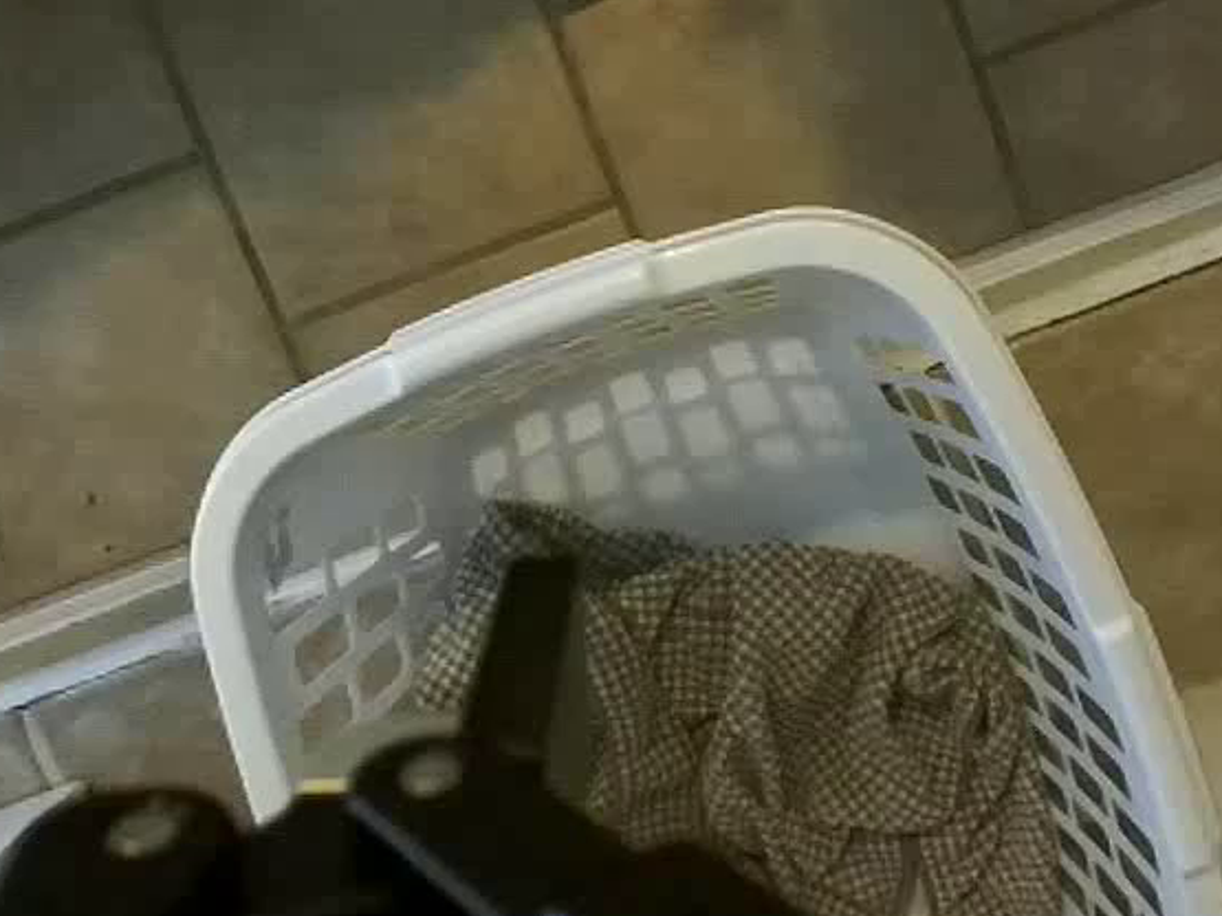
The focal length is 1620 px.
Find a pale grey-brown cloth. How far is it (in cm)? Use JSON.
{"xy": [811, 740], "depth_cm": 92.6}
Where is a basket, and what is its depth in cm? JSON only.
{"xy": [743, 384], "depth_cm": 90.5}
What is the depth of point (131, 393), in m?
1.098
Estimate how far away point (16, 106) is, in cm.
106.9
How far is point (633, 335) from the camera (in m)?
0.795
